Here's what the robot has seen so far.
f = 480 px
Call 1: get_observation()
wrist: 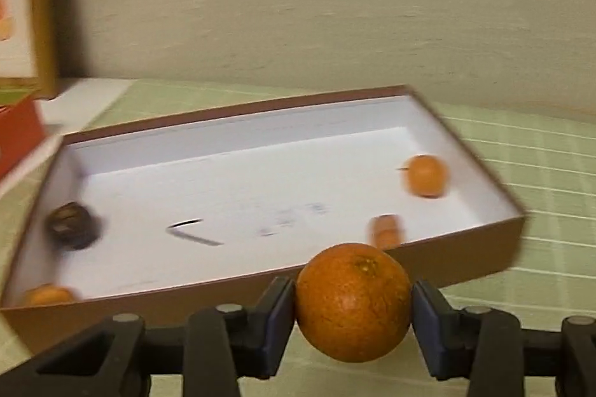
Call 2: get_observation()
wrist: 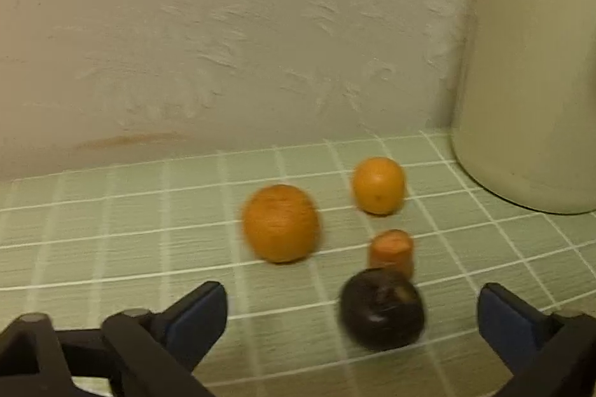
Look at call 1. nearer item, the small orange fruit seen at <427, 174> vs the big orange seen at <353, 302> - the big orange
